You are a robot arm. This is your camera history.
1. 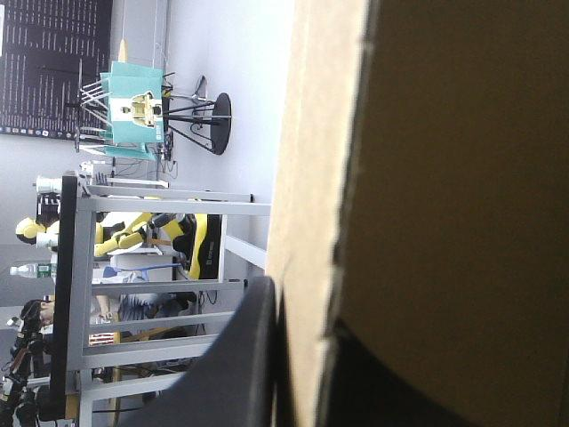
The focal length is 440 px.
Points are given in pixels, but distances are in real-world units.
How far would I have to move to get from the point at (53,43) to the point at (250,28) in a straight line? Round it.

9 ft.

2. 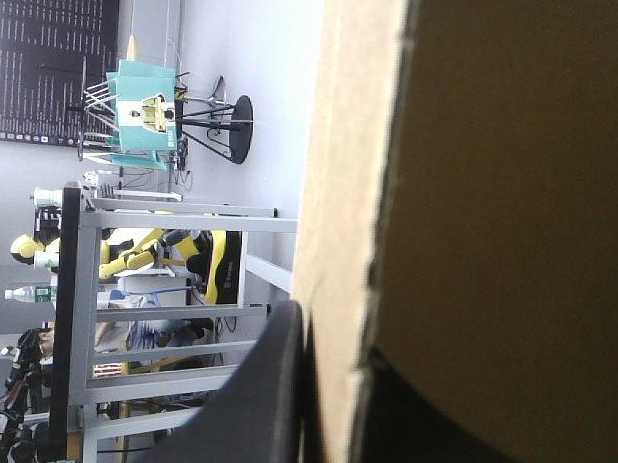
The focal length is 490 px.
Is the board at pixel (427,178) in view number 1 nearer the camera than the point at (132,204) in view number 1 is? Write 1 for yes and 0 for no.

1

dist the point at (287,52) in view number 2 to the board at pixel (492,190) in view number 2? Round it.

10 ft.

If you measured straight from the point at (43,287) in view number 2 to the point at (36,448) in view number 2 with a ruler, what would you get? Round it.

2 ft.

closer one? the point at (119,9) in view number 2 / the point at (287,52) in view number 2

The point at (287,52) in view number 2.

